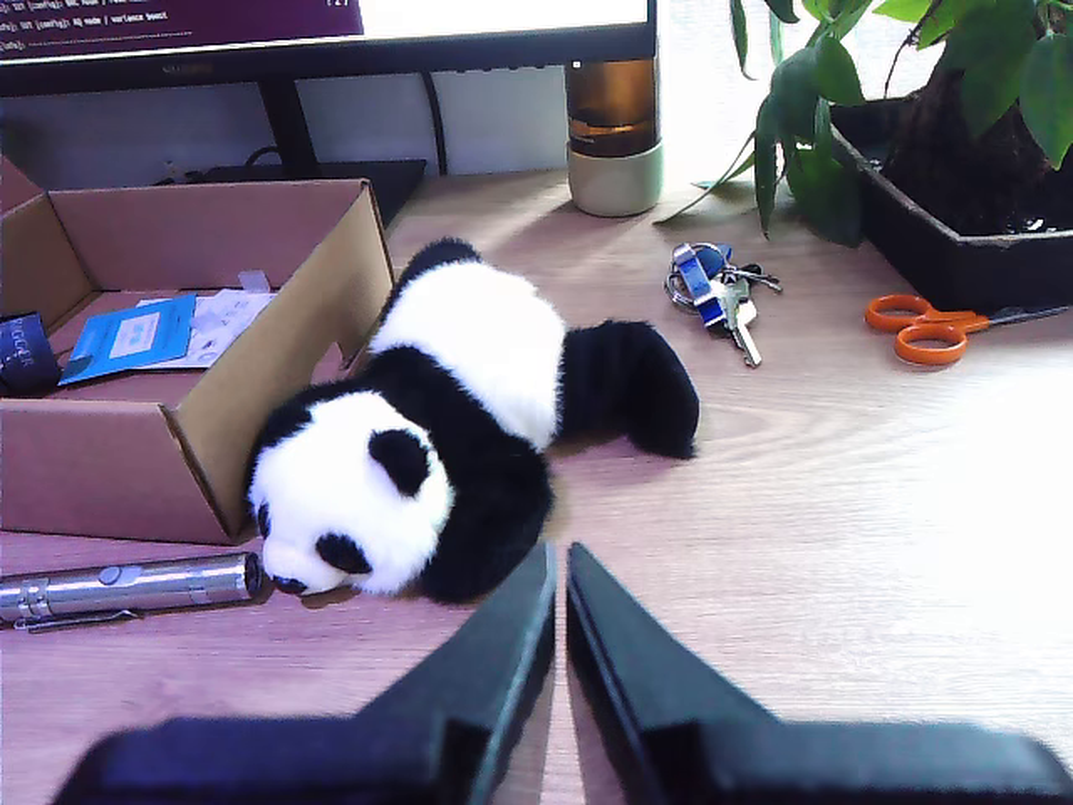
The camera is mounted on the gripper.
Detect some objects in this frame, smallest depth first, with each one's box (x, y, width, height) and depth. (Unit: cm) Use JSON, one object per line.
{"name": "panda plush toy", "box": [246, 238, 453, 364], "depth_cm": 25.8}
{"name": "cardboard box", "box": [0, 164, 394, 381], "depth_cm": 27.0}
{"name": "silver metal flashlight", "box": [0, 552, 263, 80], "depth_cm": 27.0}
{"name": "orange scissors", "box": [865, 293, 208, 73], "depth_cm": 36.6}
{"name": "potted green plant", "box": [706, 0, 367, 307], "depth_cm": 40.1}
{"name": "bunch of keys", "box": [664, 243, 119, 124], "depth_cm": 40.3}
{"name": "blue packet", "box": [59, 293, 137, 93], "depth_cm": 42.8}
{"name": "black computer monitor", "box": [0, 0, 656, 188], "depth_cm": 45.6}
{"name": "amber glass bottle", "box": [565, 59, 94, 99], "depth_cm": 47.6}

